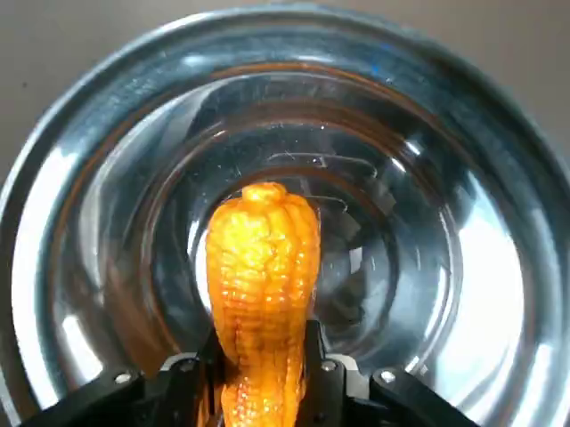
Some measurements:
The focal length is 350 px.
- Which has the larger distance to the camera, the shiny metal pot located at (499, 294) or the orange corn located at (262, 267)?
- The shiny metal pot.
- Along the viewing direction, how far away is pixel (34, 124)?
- 28.6 cm.
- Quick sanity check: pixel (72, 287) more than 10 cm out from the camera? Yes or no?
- Yes.
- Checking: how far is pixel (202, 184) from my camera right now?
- 21.2 cm.
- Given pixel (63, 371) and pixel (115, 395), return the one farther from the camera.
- Pixel (63, 371).
